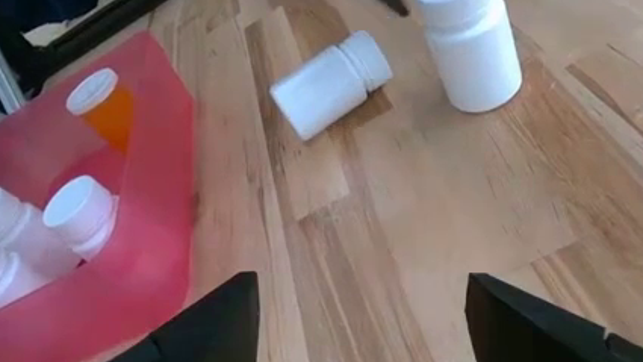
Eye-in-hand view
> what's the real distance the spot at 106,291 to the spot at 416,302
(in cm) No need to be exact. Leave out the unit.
16
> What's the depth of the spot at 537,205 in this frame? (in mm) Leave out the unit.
217
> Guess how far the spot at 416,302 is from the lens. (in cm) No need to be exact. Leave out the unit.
21
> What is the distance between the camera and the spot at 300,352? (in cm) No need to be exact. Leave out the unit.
22
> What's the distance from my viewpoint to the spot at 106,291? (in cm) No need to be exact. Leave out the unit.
25
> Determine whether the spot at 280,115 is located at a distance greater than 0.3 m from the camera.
yes
